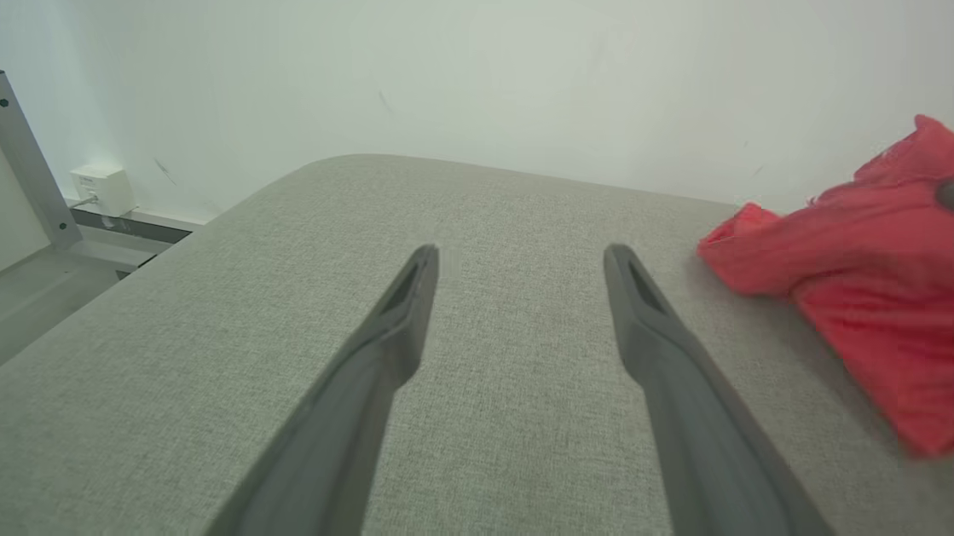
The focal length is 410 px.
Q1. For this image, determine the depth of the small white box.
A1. 70.6 cm

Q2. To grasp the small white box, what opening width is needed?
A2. 9.5 cm

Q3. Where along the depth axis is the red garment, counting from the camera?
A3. 20.2 cm

